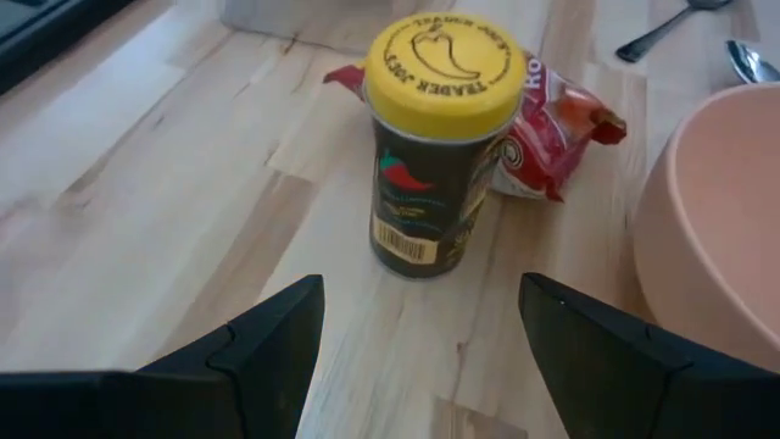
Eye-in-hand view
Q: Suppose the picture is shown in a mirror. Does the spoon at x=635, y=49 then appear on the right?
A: no
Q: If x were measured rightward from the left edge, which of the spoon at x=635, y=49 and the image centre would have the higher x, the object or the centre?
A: the object
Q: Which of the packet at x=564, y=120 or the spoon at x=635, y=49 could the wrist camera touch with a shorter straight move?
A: the packet
